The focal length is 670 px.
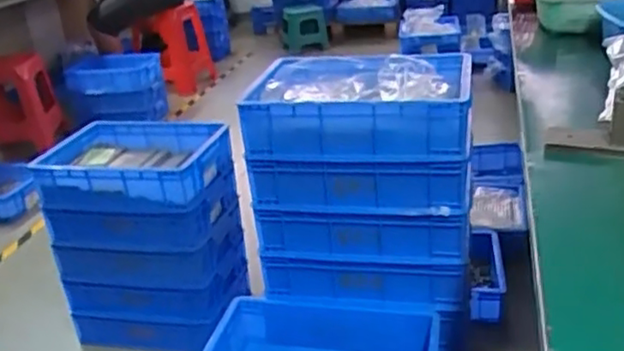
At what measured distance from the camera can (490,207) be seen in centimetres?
194.5

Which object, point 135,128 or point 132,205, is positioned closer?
point 132,205

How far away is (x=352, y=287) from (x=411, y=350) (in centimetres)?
16.2

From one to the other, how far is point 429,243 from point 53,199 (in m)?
0.869

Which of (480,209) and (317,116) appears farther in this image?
(480,209)

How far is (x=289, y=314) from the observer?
1.301 metres

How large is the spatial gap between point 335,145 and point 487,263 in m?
0.877

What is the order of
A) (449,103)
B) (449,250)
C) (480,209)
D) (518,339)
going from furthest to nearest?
1. (480,209)
2. (518,339)
3. (449,250)
4. (449,103)

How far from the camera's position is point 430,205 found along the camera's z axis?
1162 millimetres

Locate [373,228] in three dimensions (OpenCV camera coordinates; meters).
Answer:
(0.112, 0.096, 1.211)

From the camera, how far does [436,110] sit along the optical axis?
1.092m

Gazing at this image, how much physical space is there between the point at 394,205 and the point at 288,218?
0.203 meters

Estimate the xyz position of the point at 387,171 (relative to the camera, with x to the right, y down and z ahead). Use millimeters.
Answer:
(132, -7, 1156)

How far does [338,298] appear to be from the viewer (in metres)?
1.278

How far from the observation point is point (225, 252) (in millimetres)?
1732

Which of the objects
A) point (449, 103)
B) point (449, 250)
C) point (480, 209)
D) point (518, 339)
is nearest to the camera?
point (449, 103)

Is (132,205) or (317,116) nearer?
(317,116)

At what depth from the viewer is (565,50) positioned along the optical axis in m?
1.269

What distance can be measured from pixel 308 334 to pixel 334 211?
10.40 inches

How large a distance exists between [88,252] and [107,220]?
102mm

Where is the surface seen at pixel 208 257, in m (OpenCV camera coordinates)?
(-0.241, 0.191, 1.549)

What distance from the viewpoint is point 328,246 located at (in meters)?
1.247

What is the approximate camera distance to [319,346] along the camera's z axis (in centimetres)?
129.9
